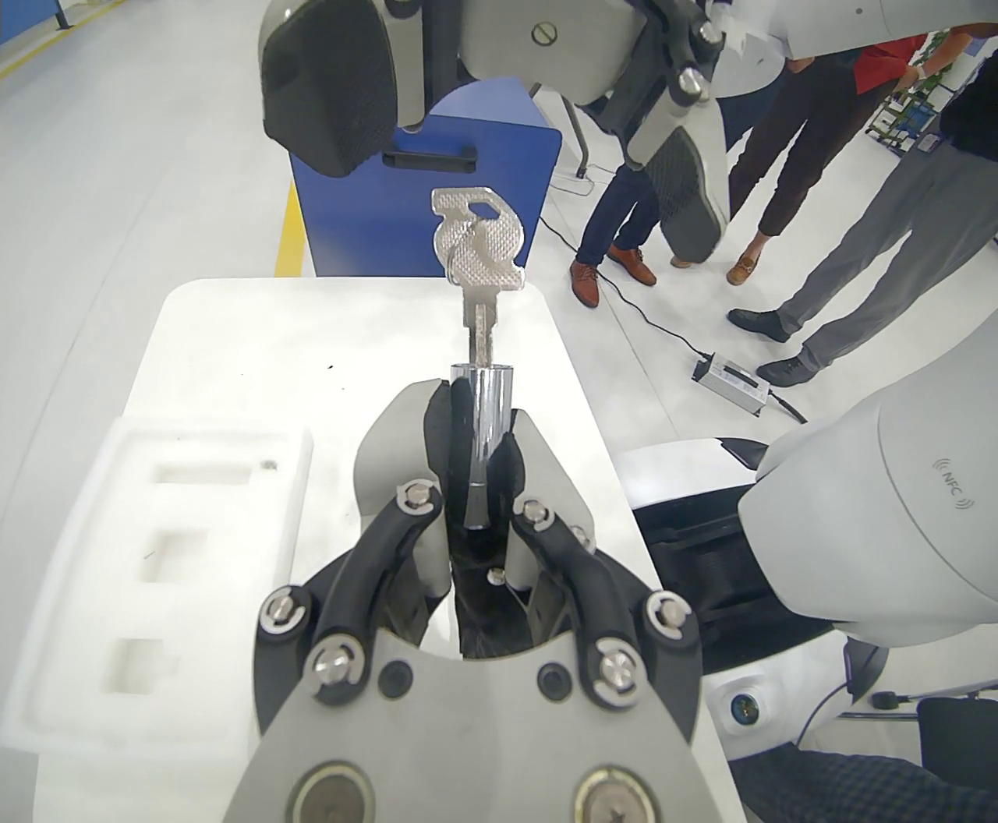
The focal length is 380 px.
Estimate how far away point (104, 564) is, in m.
0.312
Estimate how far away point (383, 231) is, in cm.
62.9
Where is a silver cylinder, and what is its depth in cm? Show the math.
Position in the image: (490, 384)
Edges: (481, 366), (481, 528)
Size in the image = 528 - 366 = 162 px
True size: about 4.5 cm
Distance from the camera = focal length * true size / size in the image = 380 * 4.5 / 162 = 10.6 cm
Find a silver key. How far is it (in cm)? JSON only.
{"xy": [476, 249], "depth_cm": 11.2}
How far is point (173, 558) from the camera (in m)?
0.329
